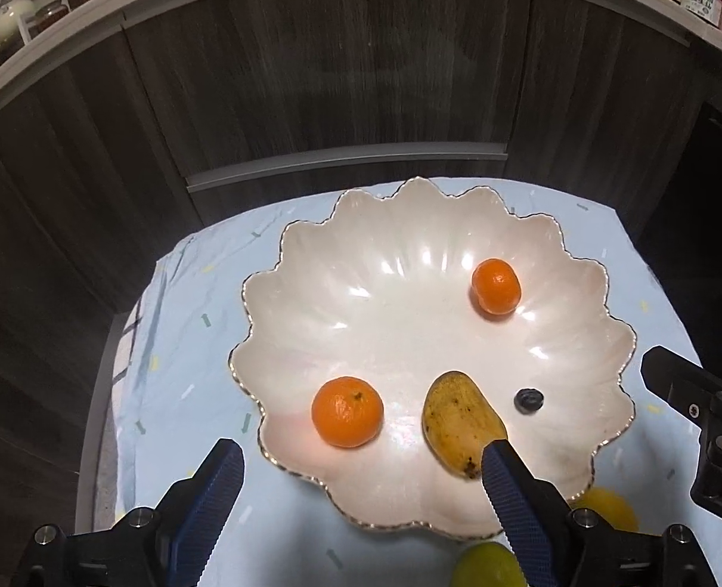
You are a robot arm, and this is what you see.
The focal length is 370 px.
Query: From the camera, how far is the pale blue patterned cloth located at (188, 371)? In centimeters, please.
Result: Estimated at 28.7 centimeters.
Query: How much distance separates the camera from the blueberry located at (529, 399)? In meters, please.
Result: Roughly 0.240 meters from the viewpoint.
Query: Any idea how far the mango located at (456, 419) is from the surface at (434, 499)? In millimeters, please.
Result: Close to 53 millimeters.
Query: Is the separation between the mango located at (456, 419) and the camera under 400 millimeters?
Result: Yes
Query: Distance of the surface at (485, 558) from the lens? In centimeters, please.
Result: Its depth is about 16.1 centimeters.
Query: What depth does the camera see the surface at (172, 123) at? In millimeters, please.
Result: It's about 504 millimeters away.
